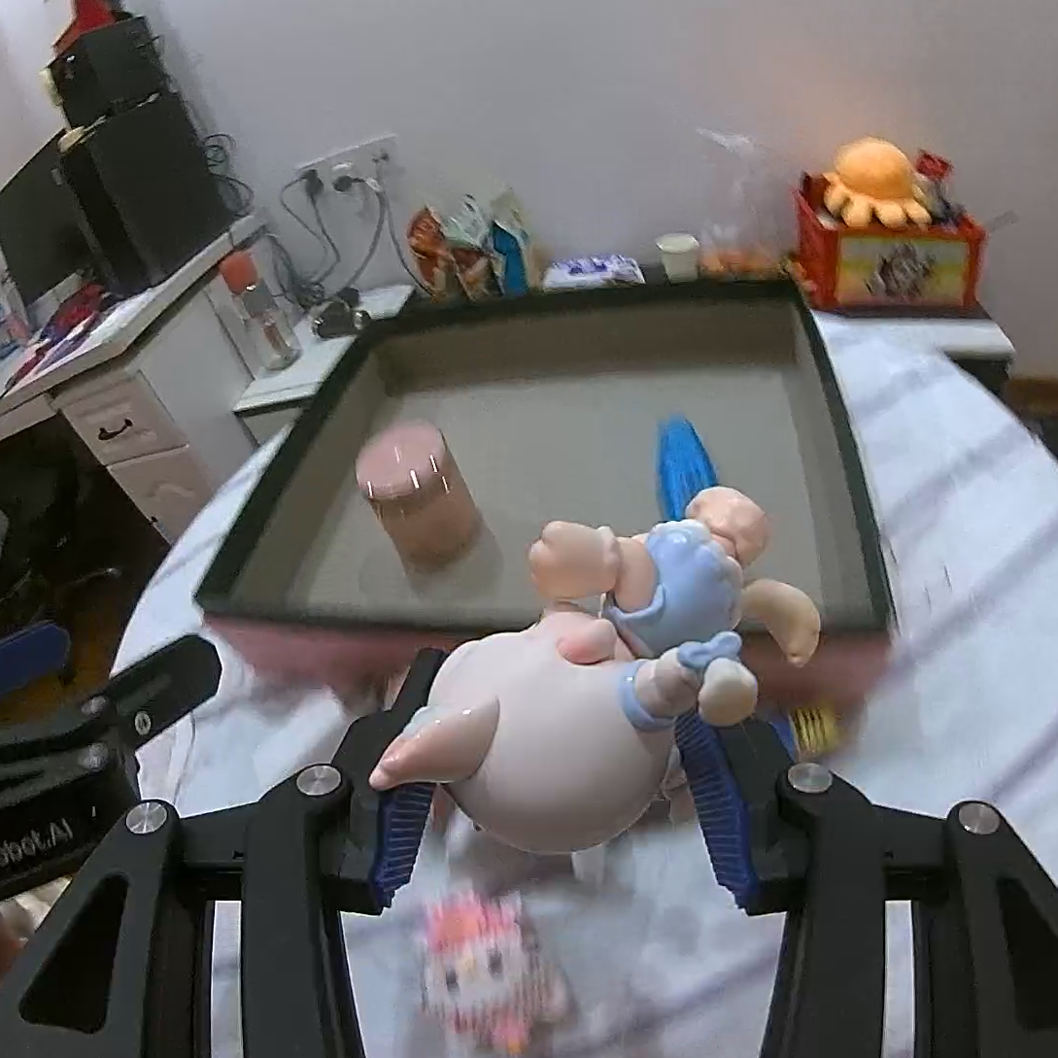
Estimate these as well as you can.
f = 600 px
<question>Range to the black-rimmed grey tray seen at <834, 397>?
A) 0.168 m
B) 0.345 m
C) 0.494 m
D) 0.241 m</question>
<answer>D) 0.241 m</answer>
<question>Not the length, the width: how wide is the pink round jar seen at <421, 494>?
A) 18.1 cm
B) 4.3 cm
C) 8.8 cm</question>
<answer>B) 4.3 cm</answer>
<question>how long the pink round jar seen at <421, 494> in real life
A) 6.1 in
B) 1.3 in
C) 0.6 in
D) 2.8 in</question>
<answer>D) 2.8 in</answer>
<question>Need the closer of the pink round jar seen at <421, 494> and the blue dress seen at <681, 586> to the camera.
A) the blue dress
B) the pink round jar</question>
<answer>A) the blue dress</answer>
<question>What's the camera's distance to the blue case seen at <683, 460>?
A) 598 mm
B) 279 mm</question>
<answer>B) 279 mm</answer>
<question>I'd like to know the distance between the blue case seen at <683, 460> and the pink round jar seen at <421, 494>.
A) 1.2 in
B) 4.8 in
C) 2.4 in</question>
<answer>B) 4.8 in</answer>
